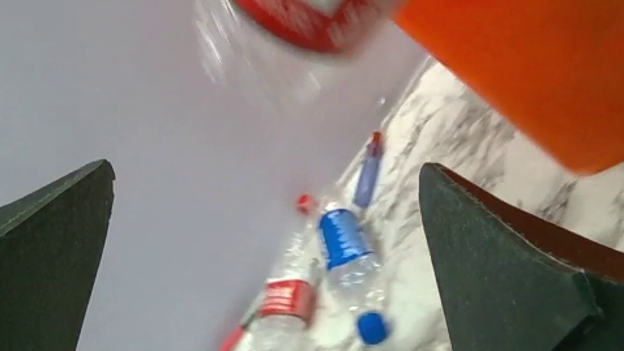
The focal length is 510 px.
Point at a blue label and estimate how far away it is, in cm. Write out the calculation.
Pixel: (343, 240)
Edge pixels: (324, 243), (359, 228)
Apparent span = √((359 − 324)² + (243 − 228)²) = 38 px
Actual span ≈ 4.7 cm
Distance = focal length × actual span / apparent span = 510 × 4.7 / 38 = 63.1 cm
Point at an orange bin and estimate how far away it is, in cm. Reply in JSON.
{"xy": [564, 12], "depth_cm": 36.0}
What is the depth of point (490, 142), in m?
0.59
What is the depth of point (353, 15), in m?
0.16
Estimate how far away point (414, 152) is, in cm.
68.8
